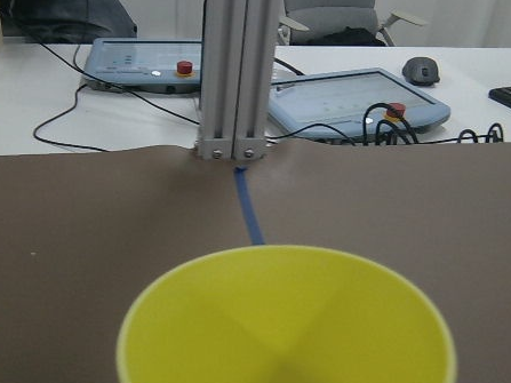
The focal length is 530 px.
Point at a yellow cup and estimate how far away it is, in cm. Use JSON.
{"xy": [260, 349], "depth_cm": 15.7}
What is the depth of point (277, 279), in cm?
15.7
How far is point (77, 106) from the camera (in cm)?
87.8
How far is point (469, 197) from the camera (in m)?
0.513
